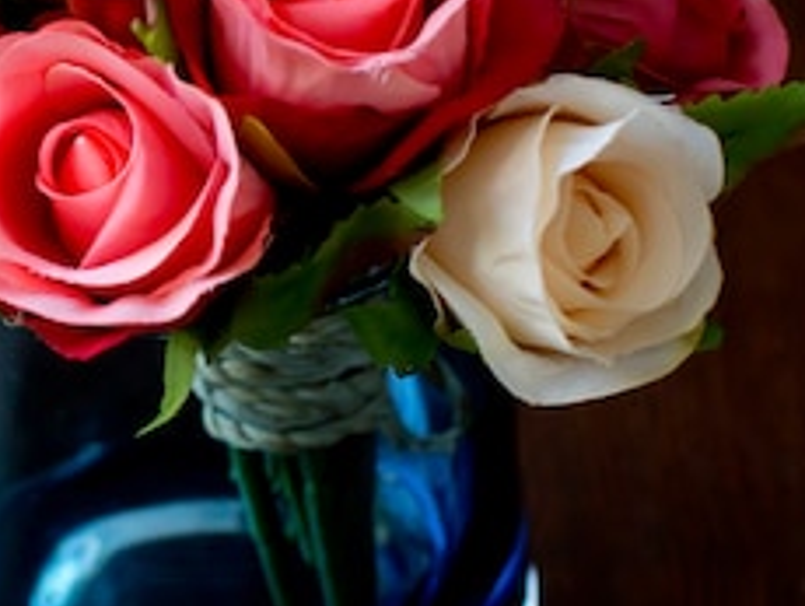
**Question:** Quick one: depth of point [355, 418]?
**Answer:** Around 27.6 inches.

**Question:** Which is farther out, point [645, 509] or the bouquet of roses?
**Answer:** Point [645, 509].

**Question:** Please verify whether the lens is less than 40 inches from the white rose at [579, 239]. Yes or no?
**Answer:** Yes.

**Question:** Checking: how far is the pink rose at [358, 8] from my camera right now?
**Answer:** Around 24.5 inches.

